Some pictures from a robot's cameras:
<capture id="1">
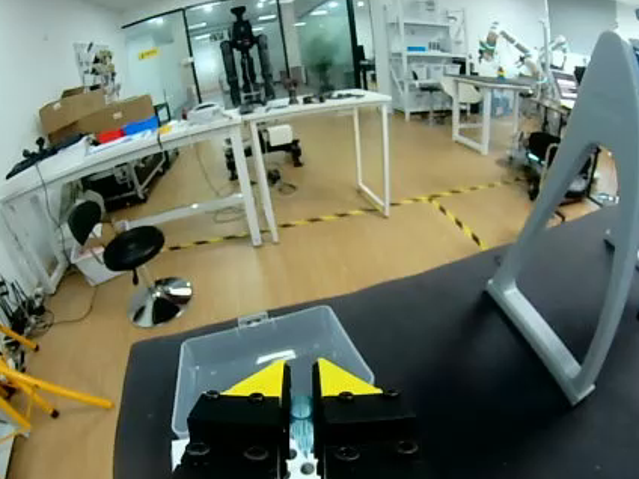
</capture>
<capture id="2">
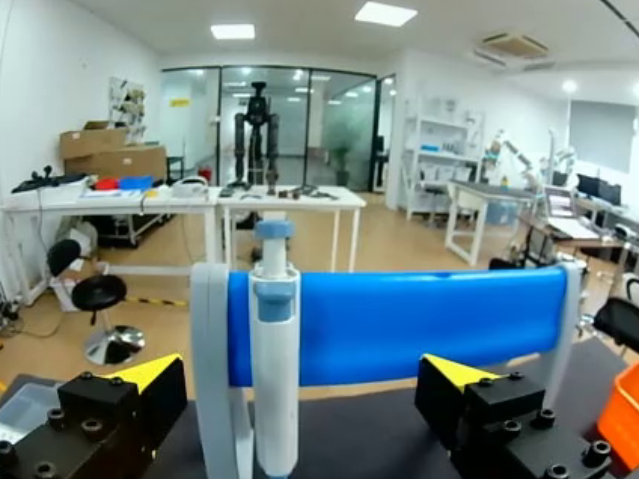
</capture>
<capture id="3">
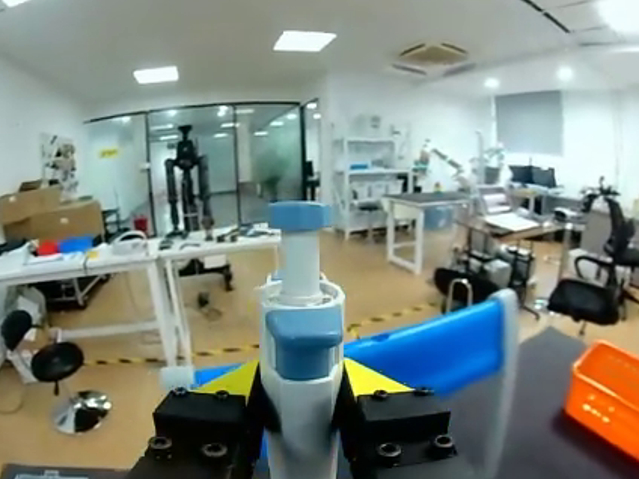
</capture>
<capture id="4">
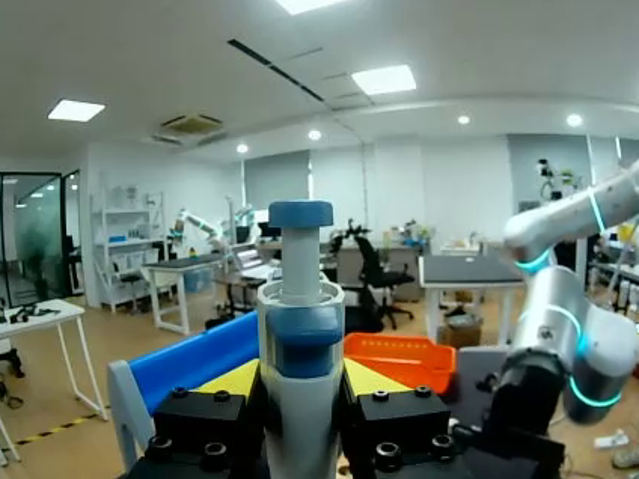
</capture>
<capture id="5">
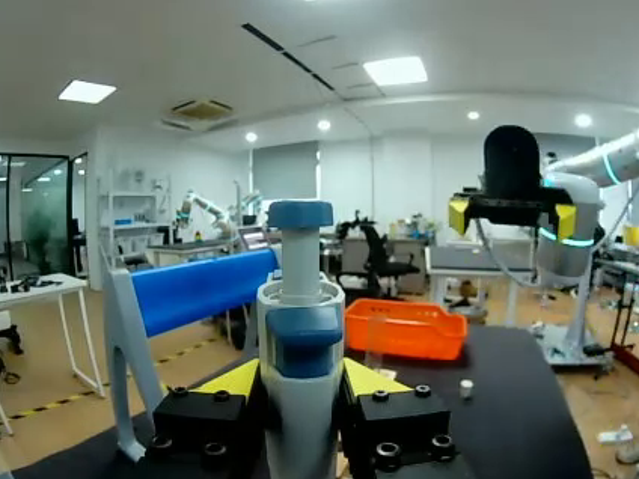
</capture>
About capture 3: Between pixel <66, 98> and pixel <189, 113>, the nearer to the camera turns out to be pixel <66, 98>.
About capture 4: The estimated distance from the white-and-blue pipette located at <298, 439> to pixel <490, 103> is 4.32 meters.
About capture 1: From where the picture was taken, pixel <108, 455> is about 0.78 meters away.
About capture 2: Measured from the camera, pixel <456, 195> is 3.20 meters away.
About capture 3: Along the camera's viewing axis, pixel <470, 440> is 0.37 meters out.
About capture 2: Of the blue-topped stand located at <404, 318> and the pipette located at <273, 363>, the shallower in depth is the pipette.
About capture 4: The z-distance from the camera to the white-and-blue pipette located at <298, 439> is 0.09 meters.
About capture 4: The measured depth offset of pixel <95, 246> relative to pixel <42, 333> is 1.29 meters.
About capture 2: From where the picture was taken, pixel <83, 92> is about 2.45 meters away.
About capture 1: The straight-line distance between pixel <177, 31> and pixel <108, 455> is 5.68 meters.
